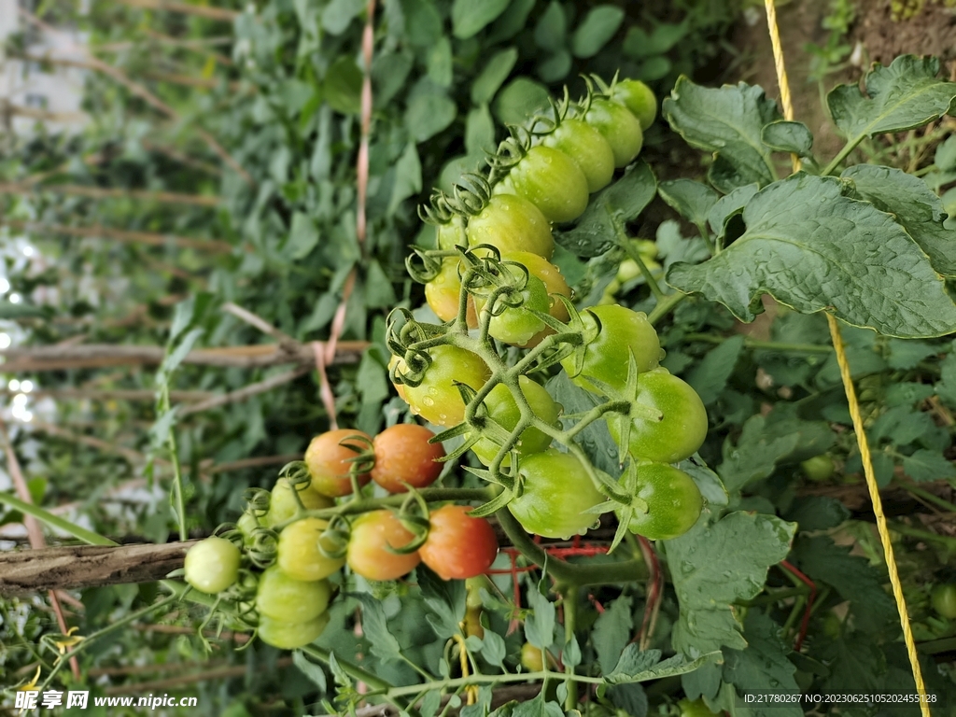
Which of the two, the red ripe tomato located at (459, 544) or the green cherry tomato located at (664, 419), is further from the camera?
the red ripe tomato
What's the range from the camera to the cluster of green tomatoes located at (549, 330)? Roughly is fine.
approx. 259 millimetres
Estimate the true distance between the green cherry tomato located at (664, 419) and the point at (558, 191). Roughly is fine.
approx. 102 millimetres
